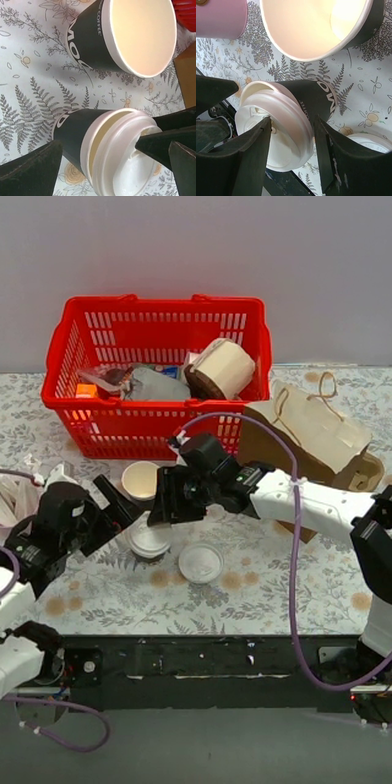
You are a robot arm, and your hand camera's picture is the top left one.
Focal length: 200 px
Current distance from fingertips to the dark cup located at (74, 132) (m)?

0.061 m

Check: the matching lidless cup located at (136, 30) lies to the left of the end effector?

no

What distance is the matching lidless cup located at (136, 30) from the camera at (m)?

0.189 m

